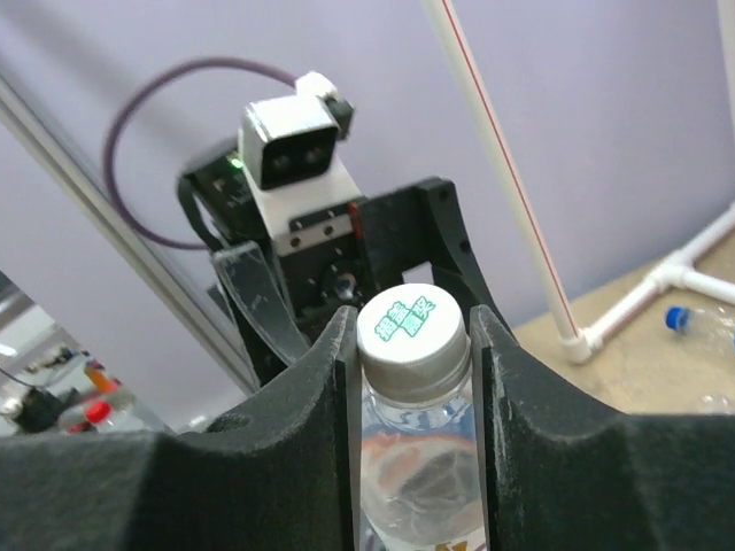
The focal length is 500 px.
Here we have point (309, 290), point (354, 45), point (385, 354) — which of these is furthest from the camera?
point (354, 45)

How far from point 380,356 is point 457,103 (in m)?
0.574

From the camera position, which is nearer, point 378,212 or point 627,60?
point 378,212

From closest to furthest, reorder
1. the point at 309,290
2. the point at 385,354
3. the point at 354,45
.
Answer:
1. the point at 385,354
2. the point at 309,290
3. the point at 354,45

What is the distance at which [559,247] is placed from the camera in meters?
0.732

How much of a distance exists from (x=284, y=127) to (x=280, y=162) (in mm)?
18

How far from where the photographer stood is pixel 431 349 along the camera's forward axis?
0.444ft

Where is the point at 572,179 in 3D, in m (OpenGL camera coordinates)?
(0.294, 0.138, -0.692)

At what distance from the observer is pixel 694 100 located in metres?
0.653

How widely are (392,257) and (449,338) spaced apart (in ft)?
0.527

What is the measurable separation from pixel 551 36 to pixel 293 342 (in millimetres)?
570

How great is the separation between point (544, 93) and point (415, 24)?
192 millimetres

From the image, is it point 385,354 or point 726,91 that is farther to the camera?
point 726,91

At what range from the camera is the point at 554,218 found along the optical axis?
71.4 cm

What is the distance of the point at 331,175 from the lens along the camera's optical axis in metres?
0.279

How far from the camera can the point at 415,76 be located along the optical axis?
24.79 inches

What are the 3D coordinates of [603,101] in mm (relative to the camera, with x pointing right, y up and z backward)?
(320, 236, -650)

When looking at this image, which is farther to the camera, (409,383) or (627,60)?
(627,60)

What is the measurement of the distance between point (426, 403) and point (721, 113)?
756mm

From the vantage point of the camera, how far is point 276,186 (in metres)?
0.268

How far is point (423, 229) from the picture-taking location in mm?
302

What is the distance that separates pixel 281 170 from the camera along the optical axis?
259 mm

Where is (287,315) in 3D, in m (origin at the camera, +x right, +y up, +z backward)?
(-0.039, -0.020, -0.254)
